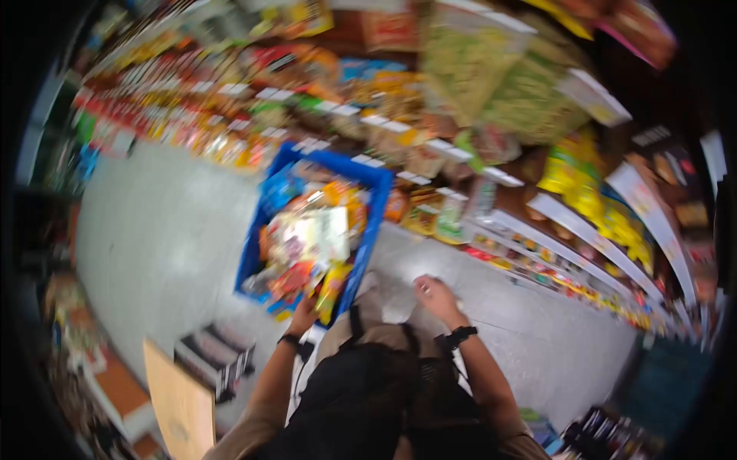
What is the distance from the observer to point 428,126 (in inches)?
24.43

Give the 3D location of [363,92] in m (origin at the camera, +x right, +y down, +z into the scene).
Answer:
(-0.027, -0.416, 0.599)

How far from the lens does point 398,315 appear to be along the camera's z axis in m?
1.478

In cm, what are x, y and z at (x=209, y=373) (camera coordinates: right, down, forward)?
(-98.1, 83.2, 98.6)

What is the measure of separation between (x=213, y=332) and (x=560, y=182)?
210.4cm

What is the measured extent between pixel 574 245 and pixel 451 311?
0.424m

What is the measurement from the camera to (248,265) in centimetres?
79.8

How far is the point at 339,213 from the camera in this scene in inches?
30.50

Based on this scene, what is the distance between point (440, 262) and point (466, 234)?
1.827ft

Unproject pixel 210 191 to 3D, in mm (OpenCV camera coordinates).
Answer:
(-1270, -339, 1515)

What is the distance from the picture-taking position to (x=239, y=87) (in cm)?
40.3

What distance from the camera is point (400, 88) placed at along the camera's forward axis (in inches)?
20.55

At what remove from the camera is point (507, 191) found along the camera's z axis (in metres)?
0.556

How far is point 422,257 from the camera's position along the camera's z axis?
1.576 m

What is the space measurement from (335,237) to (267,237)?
0.877 feet

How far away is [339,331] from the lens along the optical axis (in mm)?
578

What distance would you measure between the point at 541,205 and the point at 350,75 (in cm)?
54.6
